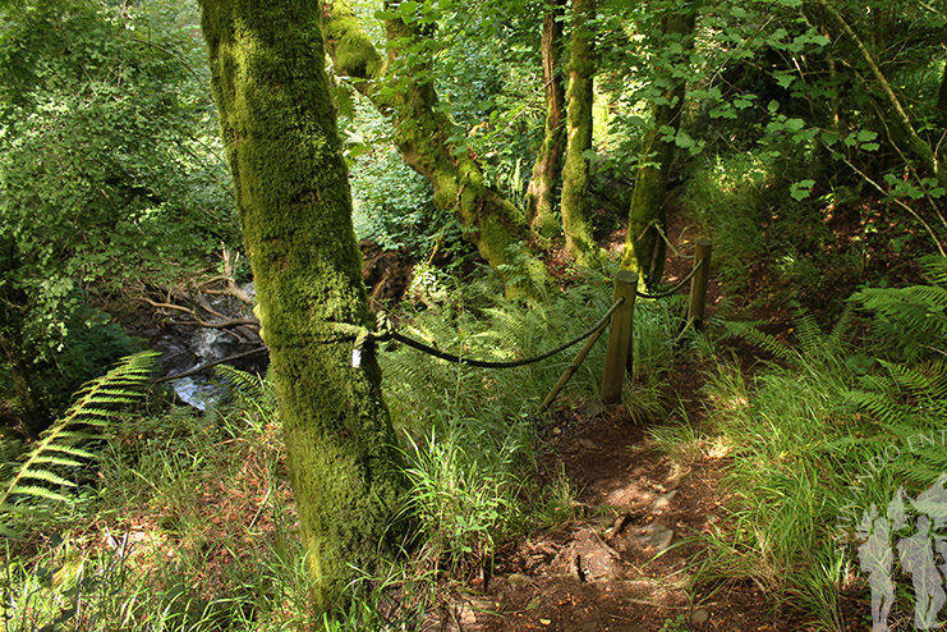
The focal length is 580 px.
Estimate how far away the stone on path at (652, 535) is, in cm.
306.4
